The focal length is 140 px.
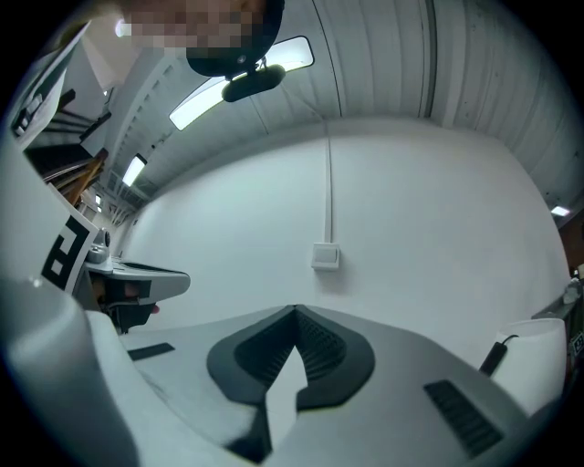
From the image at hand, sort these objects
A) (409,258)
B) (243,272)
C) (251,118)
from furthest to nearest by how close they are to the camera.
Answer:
(251,118) > (243,272) > (409,258)

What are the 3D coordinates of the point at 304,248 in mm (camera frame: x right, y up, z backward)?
(40, -46, -512)

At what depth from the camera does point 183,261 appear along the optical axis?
72.2 cm

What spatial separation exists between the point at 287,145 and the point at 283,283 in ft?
3.131

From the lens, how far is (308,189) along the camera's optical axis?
642 millimetres

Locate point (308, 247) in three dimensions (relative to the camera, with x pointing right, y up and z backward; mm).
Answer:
(57, -42, -508)

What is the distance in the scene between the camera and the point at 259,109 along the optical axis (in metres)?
0.981

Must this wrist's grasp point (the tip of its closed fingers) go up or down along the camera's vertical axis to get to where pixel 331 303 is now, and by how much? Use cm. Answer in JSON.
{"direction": "down", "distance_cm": 15.7}

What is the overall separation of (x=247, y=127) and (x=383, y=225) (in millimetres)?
1492

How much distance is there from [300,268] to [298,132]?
108.7cm

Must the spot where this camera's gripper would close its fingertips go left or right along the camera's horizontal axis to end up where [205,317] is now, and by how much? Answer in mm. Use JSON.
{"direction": "left", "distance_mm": 387}

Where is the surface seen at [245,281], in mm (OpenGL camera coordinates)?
(-192, -182, -526)

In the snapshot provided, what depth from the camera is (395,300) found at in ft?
1.116

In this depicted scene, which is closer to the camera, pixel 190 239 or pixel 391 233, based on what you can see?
pixel 391 233

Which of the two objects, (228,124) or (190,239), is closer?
(190,239)

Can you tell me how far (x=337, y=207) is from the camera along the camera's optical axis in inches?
21.52

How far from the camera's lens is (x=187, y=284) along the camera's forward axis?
16.0 centimetres

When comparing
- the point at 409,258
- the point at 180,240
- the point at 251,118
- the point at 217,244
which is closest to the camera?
the point at 409,258

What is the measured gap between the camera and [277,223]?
605 millimetres

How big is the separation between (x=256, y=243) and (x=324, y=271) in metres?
0.314

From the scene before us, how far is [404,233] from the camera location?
41.3 cm

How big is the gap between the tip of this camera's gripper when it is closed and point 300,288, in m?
0.367

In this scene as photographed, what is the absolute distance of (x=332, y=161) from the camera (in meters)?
0.685

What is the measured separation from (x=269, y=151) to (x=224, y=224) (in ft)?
2.174

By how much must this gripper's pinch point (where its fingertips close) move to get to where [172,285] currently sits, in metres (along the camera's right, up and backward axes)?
(-0.144, -0.008, -0.027)

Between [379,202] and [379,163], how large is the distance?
0.260m

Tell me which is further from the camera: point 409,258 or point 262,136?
point 262,136
